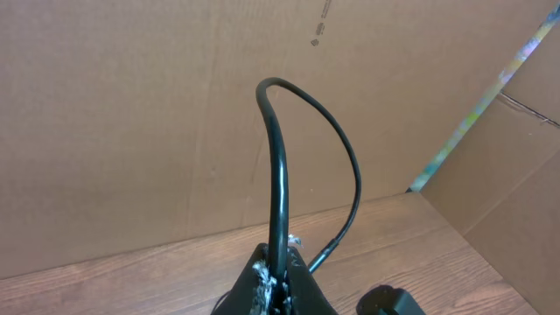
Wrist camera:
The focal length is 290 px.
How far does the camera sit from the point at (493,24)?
66cm
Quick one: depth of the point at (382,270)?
80cm
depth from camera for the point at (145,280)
62cm
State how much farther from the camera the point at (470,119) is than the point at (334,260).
14cm
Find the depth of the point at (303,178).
76cm
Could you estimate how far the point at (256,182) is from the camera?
69cm
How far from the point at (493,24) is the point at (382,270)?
68cm
